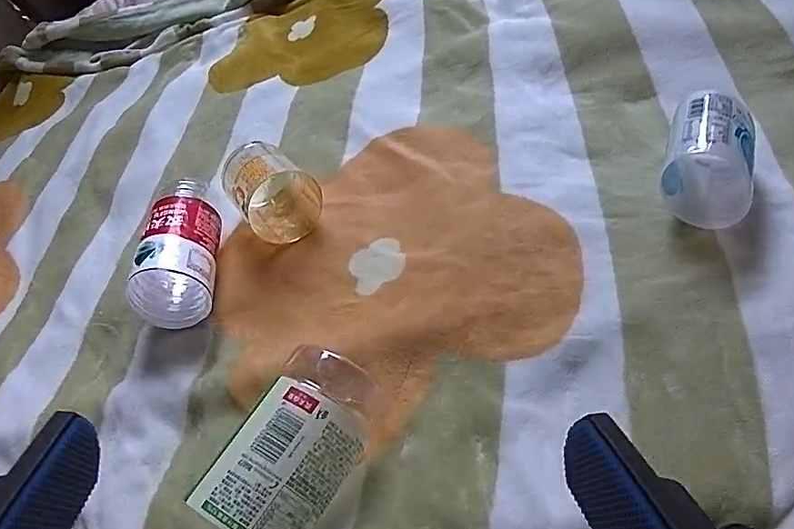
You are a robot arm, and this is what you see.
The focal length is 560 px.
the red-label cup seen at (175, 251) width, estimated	5.9 centimeters
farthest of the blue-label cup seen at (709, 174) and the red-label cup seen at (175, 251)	the red-label cup
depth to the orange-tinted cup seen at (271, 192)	40.4 centimeters
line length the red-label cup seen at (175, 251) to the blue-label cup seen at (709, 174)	34.9 centimeters
